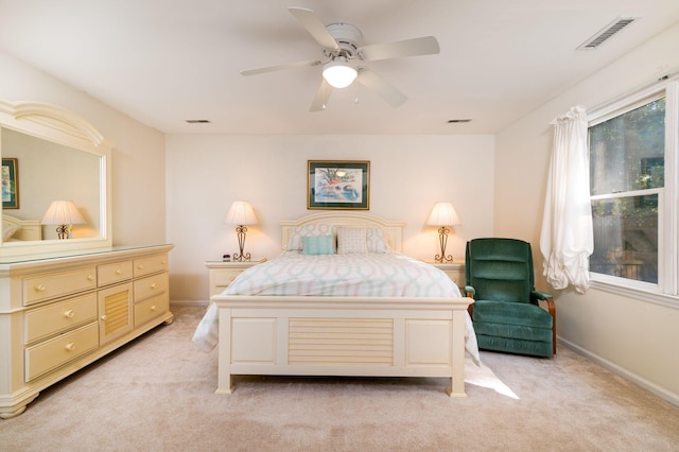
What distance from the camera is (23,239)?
2.27 meters

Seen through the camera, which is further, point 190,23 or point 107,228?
point 107,228

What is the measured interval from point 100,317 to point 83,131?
1.75 meters

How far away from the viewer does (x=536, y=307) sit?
2.68 metres

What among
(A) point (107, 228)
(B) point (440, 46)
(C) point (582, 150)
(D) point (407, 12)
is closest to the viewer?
(D) point (407, 12)

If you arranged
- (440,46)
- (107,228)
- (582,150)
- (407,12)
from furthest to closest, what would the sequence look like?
1. (107,228)
2. (582,150)
3. (440,46)
4. (407,12)

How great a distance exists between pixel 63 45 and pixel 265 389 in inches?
112

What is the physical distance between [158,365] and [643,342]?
147 inches

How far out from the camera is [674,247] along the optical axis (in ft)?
6.49

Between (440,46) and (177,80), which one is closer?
(440,46)

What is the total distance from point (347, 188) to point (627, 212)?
2930 mm

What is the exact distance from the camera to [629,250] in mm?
2383

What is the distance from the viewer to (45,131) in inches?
96.7

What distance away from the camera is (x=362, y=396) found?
2020 mm

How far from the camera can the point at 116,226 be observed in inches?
132

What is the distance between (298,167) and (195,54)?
215 centimetres

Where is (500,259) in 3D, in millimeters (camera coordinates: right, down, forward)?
(1679, 349, 3100)

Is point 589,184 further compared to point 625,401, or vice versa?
point 589,184

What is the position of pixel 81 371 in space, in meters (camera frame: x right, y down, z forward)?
(-2.06, 1.16, 2.36)

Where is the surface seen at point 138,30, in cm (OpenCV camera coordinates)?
(-132, -129, 195)

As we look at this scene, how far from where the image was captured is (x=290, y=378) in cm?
226

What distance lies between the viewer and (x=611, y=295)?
241 centimetres

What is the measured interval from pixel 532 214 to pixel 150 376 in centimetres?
407
